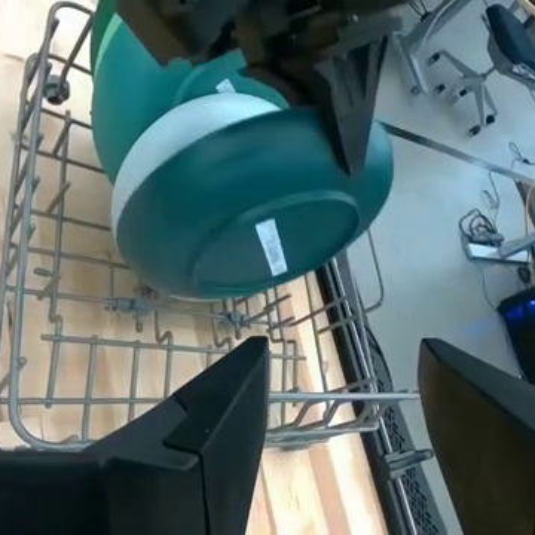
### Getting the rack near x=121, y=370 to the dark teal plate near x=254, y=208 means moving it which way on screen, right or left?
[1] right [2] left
[1] right

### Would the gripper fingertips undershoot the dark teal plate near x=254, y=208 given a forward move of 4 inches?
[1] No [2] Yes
[2] Yes

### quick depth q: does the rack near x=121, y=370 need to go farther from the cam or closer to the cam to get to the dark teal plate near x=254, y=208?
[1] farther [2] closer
[2] closer

